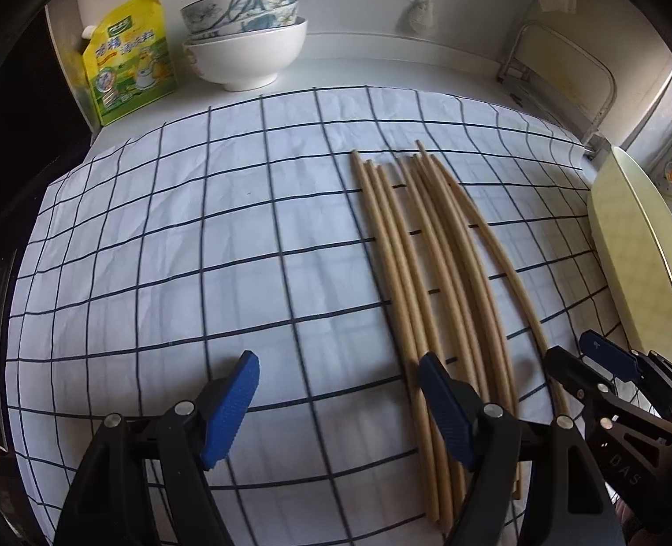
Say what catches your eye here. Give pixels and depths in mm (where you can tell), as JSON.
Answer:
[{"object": "dark grid", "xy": [186, 254], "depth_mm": 144}, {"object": "yellow refill pouch", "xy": [128, 61]}, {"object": "metal rack", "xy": [556, 78]}, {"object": "cream tray", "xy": [640, 254]}]

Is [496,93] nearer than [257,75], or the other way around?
[257,75]

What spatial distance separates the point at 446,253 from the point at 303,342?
95 millimetres

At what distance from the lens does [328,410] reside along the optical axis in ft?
0.370

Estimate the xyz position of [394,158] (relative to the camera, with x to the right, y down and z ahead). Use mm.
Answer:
(44, -88, 190)

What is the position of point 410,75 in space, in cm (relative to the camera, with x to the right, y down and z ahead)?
(10.1, -27.5, 28.9)

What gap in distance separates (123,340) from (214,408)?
3.69 inches

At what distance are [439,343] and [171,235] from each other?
0.562ft

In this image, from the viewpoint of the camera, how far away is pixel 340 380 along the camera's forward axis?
12.0 centimetres

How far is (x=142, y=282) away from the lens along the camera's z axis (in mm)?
135

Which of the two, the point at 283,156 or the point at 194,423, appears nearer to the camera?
the point at 194,423

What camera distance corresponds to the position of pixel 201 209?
0.159m

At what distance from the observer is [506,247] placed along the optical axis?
162 mm

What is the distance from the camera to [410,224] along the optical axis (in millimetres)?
162

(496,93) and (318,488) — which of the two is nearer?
(318,488)

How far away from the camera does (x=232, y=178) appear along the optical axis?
0.562ft

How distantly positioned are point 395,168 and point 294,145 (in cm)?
7.8

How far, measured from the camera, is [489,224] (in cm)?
17.0
